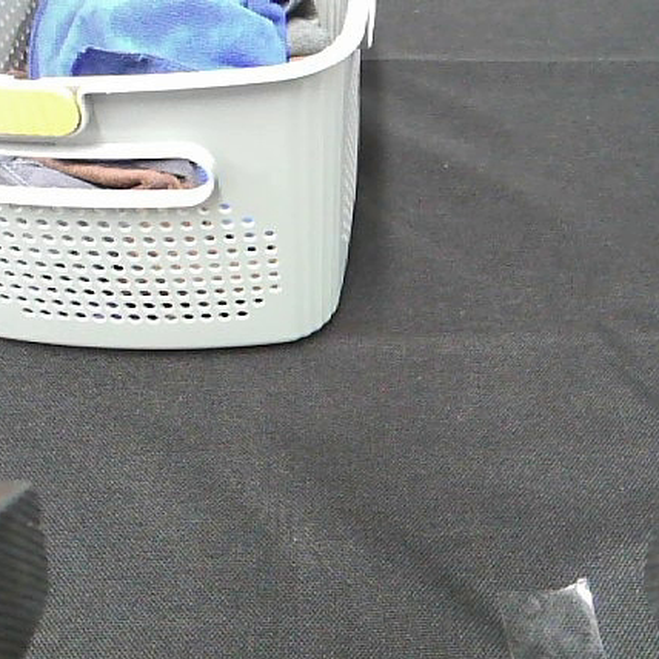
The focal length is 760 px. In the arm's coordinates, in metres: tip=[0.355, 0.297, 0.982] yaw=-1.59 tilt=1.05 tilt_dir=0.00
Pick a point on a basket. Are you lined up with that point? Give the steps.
Basket: pixel (154, 231)
Where the gripper would land, going straight down: below the picture
Gap right in the picture ≈ -0.097 m
Gap up in the picture ≈ 0.230 m
Picture right, in the arm's axes = (cos(yaw), sin(yaw)) = (cos(-1.59), sin(-1.59)) = (-0.019, -1.000)
Picture up, in the arm's axes = (-sin(yaw), cos(yaw)) = (1.000, -0.019)
Move = gap right * picture right + gap up * picture up = -0.097 * (-0.019, -1.000) + 0.230 * (1.000, -0.019) = (0.232, 0.093) m
Target = tip + move = (0.355, 0.297) + (0.232, 0.093) = (0.587, 0.390) m
Distance to move = sqrt(0.232^2 + 0.093^2) = 0.250 m
Lined up (within 0.02 m)? 0.250 >= 0.02, so no
